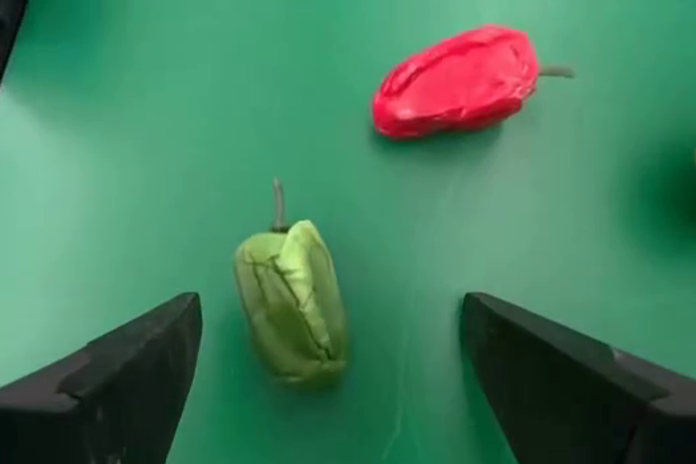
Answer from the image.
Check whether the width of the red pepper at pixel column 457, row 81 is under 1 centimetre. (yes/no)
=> no
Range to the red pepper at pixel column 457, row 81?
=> 10.8 centimetres
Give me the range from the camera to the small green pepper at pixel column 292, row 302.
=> 9.8 centimetres
